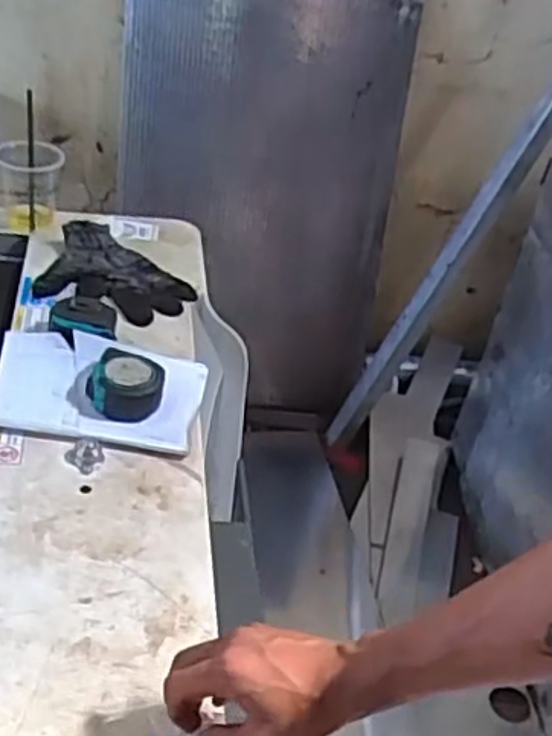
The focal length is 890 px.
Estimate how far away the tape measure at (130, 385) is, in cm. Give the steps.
Endpoints: (84, 385), (164, 385)
Physical size ≈ 8.2 cm
Size in pixels = 164 - 84 = 80 px
Distance = focal length · physical size / size in pixels = 890 · 8.2 / 80 = 91.2 cm
